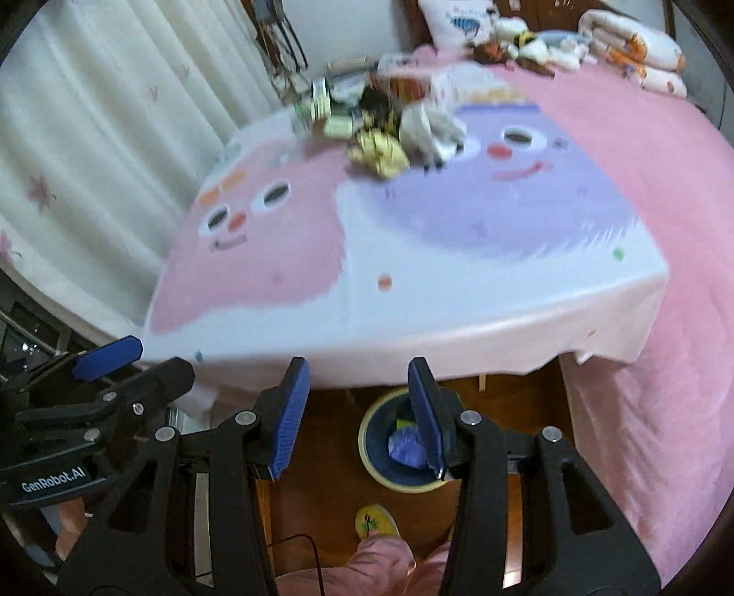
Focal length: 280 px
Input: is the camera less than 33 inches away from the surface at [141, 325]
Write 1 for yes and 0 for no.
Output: 1
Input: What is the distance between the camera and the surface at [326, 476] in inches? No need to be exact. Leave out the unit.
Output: 28
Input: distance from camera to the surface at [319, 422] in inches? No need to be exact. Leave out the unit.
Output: 32
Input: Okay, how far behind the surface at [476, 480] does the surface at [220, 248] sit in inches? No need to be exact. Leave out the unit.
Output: 12
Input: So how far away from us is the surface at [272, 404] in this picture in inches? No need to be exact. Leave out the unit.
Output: 3
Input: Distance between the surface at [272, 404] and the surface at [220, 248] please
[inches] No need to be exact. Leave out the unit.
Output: 13
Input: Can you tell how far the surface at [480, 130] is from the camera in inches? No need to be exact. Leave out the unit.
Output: 13
